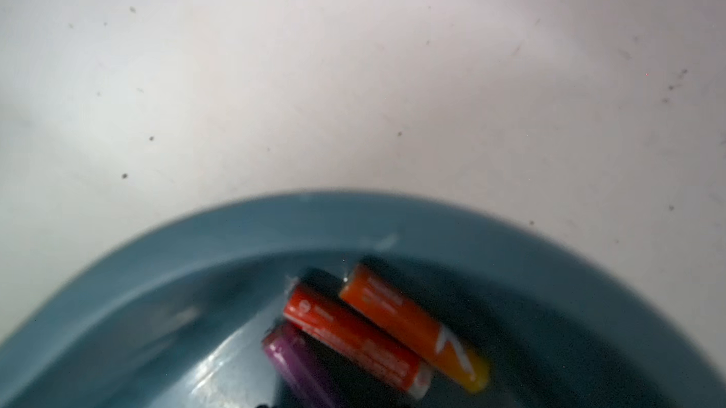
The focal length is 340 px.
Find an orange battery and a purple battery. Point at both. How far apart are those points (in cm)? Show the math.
Orange battery: pixel (370, 293), depth ≈ 9.3 cm
Purple battery: pixel (295, 361), depth ≈ 9.7 cm
Difference in the image plane ≈ 2.8 cm
Depth difference = 9.7 − 9.3 = 0.4 cm
Straight-line distance = √(difference in the image plane² + depth difference²) = √(2.8² + 0.4²) = 2.8 cm
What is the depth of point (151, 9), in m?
0.094
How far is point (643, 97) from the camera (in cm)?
9.1
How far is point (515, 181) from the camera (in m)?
0.095
